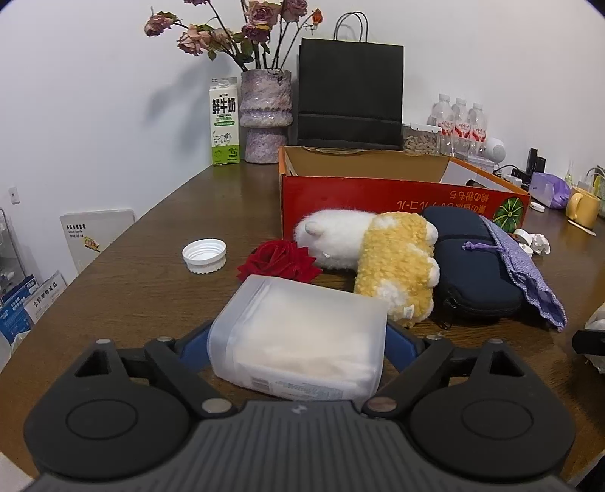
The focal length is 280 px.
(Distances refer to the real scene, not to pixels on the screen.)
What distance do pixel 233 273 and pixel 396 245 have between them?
144 mm

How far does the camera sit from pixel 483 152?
0.693m

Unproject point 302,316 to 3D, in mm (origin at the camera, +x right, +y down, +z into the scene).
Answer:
(1, 30, 130)

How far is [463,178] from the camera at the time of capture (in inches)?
17.20

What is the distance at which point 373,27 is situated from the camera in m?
0.583

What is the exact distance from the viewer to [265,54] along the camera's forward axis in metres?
0.535

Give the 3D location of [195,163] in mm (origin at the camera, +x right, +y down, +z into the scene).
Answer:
(-321, -275, 793)

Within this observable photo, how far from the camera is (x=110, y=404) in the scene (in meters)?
0.049

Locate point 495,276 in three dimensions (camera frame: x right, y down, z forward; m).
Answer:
(0.146, 0.017, 0.175)

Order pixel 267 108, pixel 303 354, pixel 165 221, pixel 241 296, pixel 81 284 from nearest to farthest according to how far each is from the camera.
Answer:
pixel 303 354, pixel 241 296, pixel 81 284, pixel 165 221, pixel 267 108

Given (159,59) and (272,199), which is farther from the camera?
(159,59)

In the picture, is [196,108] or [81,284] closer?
[81,284]

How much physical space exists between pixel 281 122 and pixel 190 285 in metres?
0.528

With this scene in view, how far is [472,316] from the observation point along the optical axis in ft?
0.561

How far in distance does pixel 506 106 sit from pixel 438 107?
0.956ft

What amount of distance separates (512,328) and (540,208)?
49.8 cm

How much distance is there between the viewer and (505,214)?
29.2cm

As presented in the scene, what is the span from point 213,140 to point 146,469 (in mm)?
732

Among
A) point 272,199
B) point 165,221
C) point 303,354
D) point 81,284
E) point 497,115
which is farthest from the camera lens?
point 497,115

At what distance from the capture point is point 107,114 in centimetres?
70.1

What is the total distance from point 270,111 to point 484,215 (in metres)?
0.522

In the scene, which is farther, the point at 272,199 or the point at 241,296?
the point at 272,199

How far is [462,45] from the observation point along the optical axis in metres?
0.573
